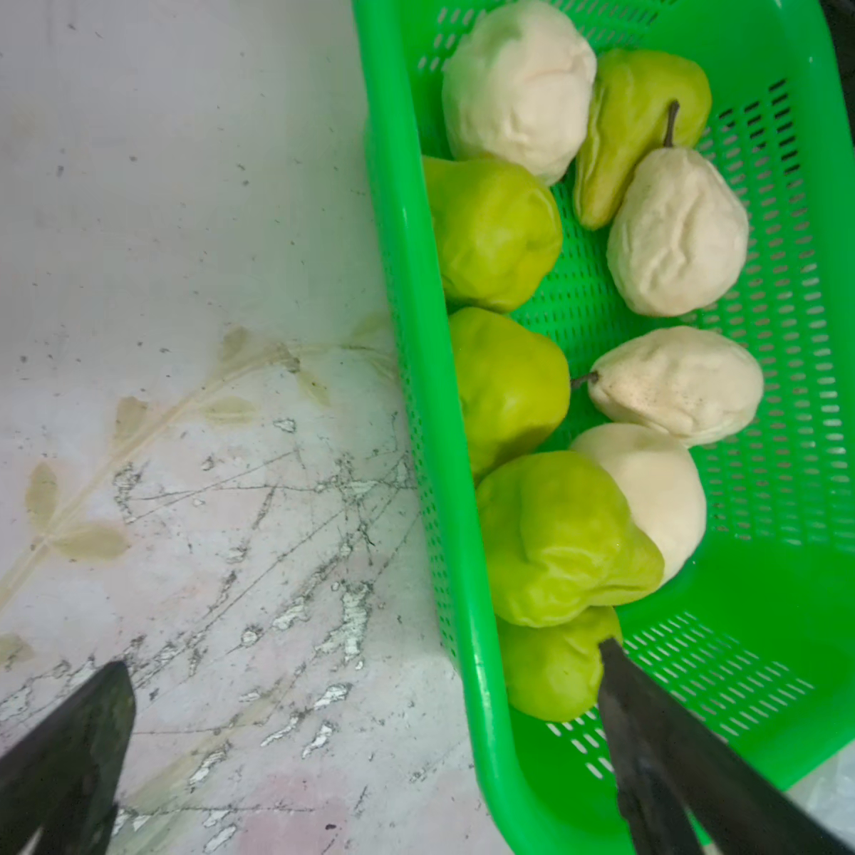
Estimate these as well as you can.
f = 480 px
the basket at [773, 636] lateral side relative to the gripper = right
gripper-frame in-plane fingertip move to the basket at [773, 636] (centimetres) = 23 right; 14 down
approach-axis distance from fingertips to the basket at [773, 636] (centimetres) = 13
